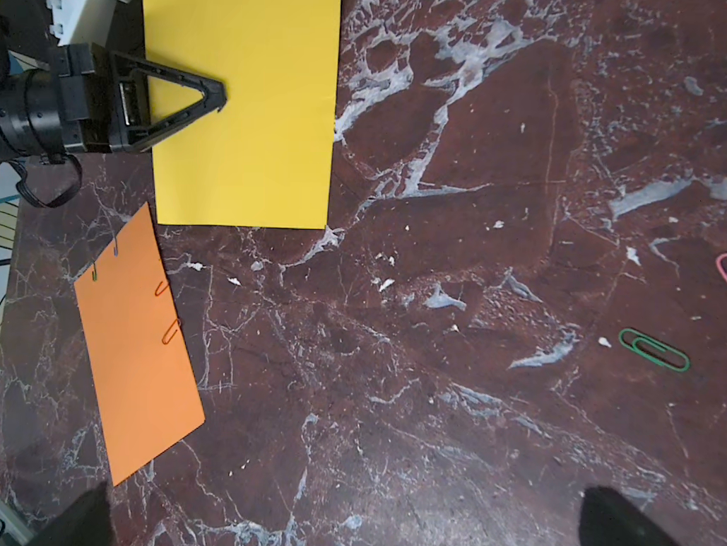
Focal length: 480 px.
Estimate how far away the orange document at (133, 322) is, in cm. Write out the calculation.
Physical size ≈ 20.6 cm
Edge pixels: (117, 237), (159, 453)
Size in pixels = √((159 - 117)² + (453 - 237)²) = 220 px
Depth = focal length · physical size / size in pixels = 480 · 20.6 / 220 = 44.9 cm
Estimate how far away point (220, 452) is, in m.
0.38
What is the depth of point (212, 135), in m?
0.37
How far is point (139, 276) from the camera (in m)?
0.47
